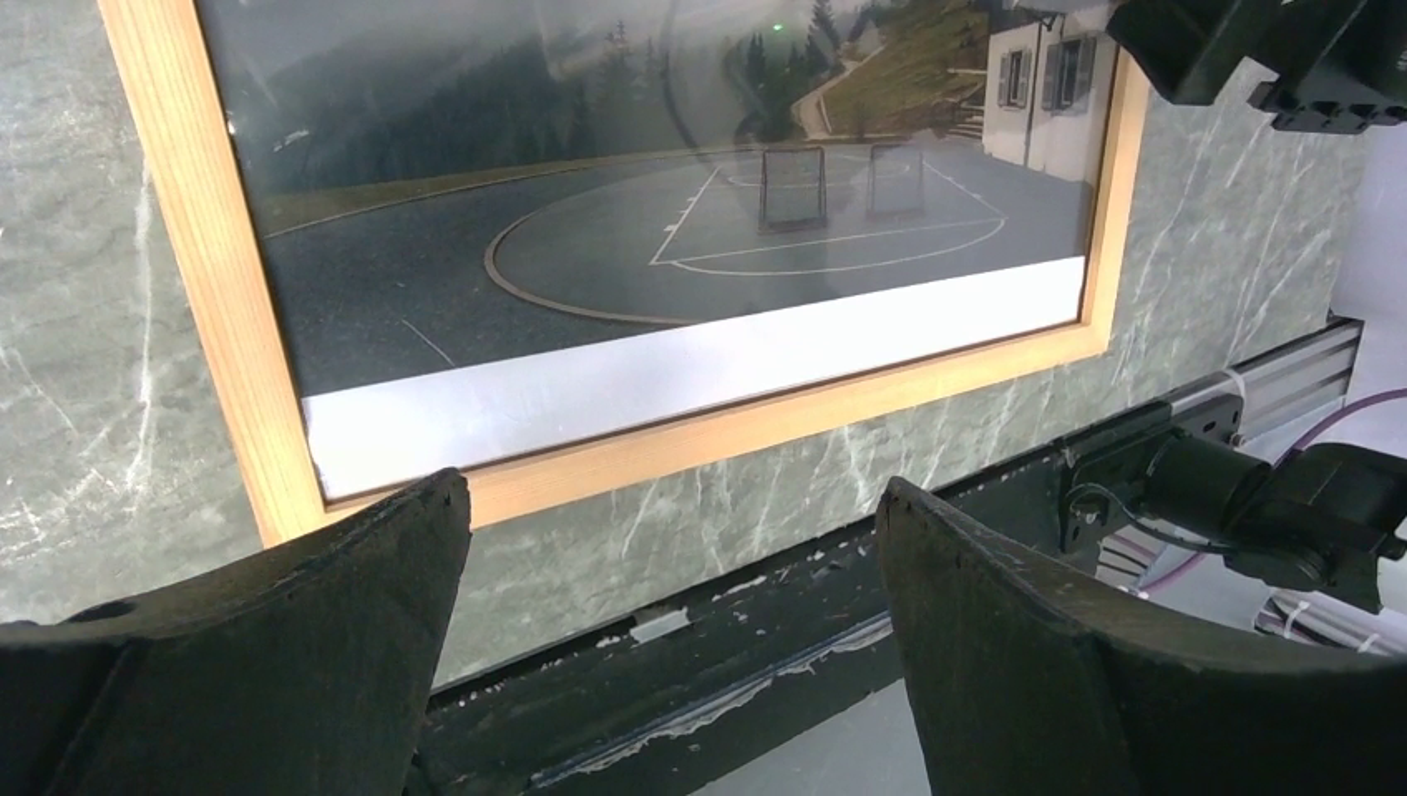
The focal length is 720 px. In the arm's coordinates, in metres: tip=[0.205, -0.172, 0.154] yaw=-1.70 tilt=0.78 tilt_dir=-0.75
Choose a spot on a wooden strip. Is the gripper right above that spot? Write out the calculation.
Wooden strip: pixel (168, 78)
Where the gripper would land: (495, 353)
Offset right in the picture ≈ -0.087 m
Offset up in the picture ≈ 0.089 m
Picture right, in the arm's axes = (cos(yaw), sin(yaw)) = (cos(-1.70), sin(-1.70)) = (-0.129, -0.992)
Picture up, in the arm's axes = (-sin(yaw), cos(yaw)) = (0.992, -0.129)
Move = offset right · picture right + offset up · picture up = -0.087 · (-0.129, -0.992) + 0.089 · (0.992, -0.129) = (0.100, 0.075) m
New position = tip + move = (0.205, -0.172) + (0.100, 0.075) = (0.305, -0.097) m
Length of the move = √(0.100² + 0.075²) = 0.125 m
Lined up (within 0.02 m)? 0.125 ≥ 0.02, so no
